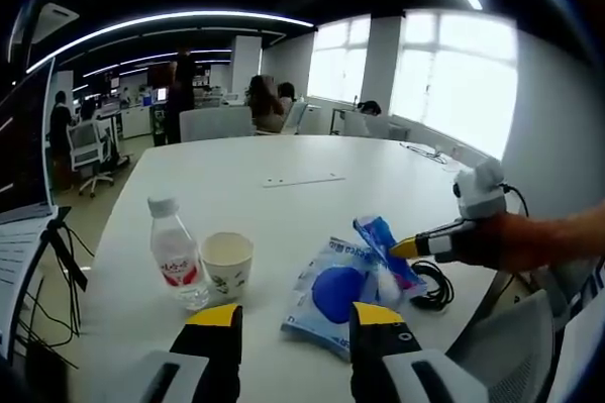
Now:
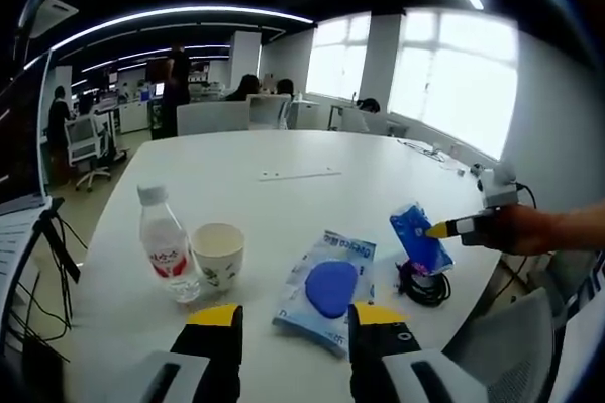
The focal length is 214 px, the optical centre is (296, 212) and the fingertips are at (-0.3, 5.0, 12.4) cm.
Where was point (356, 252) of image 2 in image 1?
[361, 257]
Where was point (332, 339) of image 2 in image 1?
[338, 344]
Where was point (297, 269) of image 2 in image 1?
[304, 275]
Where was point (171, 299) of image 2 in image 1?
[181, 307]
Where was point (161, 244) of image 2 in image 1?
[171, 255]
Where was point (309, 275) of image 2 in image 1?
[316, 281]
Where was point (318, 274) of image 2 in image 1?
[324, 280]
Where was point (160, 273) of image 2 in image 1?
[170, 282]
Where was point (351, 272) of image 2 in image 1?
[357, 277]
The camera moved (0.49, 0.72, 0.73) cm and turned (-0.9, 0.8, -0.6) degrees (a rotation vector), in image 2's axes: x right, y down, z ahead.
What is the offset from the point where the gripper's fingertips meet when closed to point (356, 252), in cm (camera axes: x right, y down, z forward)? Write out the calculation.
In image 1: (361, 257)
Lens distortion: small
With the camera's turn undone = (361, 257) rotated by (0.9, -0.8, 0.6) degrees = (357, 254)
Shift in y = 254 - 252 = 2 px, too small to triangulate
Estimated depth ≈ 36.6 cm
Right of the camera ≈ 10.7 cm
Down from the camera ≈ 7.0 cm
From the fingertips = (right, down, depth) - fingertips = (10.7, 7.0, 36.6) - (-0.3, 5.0, 12.4) = (11.0, 2.0, 24.2) cm
Would closing now pinch that exact spot? no
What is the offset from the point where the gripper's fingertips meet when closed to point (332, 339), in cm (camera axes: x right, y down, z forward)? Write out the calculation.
In image 1: (338, 344)
Lens distortion: too large to triangulate
Estimated depth ≈ 22.3 cm
Right of the camera ≈ 4.4 cm
Down from the camera ≈ 15.4 cm
From the fingertips = (right, down, depth) - fingertips = (4.4, 15.4, 22.3) - (-0.3, 5.0, 12.4) = (4.7, 10.4, 9.9) cm
Would closing now pinch that exact spot? no
